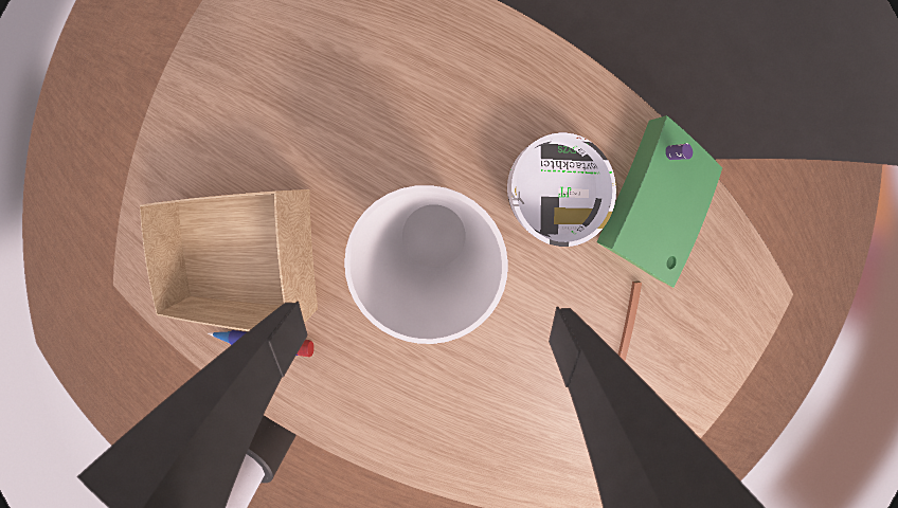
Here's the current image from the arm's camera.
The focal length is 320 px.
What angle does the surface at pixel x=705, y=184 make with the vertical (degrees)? 90
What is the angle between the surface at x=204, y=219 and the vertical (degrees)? 90
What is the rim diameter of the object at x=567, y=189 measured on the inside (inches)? 3
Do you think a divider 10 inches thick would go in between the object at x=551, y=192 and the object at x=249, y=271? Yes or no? no
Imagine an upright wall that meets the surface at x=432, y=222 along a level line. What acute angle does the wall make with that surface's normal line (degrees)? 0
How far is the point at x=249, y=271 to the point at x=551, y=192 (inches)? 12
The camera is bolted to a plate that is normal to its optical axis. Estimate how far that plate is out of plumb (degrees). 78
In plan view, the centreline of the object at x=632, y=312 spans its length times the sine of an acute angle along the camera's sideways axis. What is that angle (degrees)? 2
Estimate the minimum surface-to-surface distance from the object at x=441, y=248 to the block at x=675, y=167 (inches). 5
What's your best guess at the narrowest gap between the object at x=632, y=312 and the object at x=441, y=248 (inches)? 7
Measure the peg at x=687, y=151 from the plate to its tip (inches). 1
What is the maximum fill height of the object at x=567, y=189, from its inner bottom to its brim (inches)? 1
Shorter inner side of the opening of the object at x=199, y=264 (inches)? 4
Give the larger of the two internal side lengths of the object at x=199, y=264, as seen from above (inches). 7
